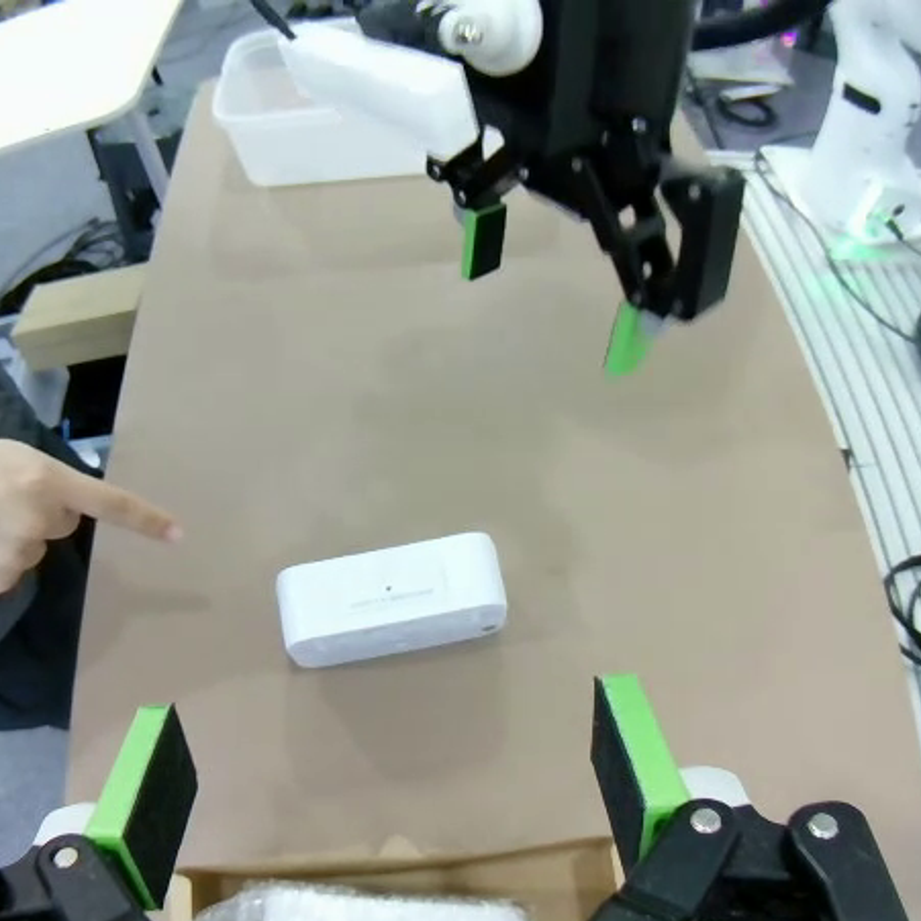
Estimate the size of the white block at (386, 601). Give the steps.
Actual size ≈ 13.3 cm
Edges: (281, 622), (504, 579)
Size in pixels = √((504 − 281)² + (622 − 579)²) = 227 px
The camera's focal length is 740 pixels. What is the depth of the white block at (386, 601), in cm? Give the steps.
Distance from the camera = focal length × actual size / size in pixels = 740 × 13.3 / 227 = 43.4 cm
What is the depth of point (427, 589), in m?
0.428
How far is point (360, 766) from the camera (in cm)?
44.9
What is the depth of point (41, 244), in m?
2.126
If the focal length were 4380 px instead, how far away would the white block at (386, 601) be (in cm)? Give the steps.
Distance from the camera = focal length × actual size / size in pixels = 4380 × 13.3 / 227 = 256.6 cm
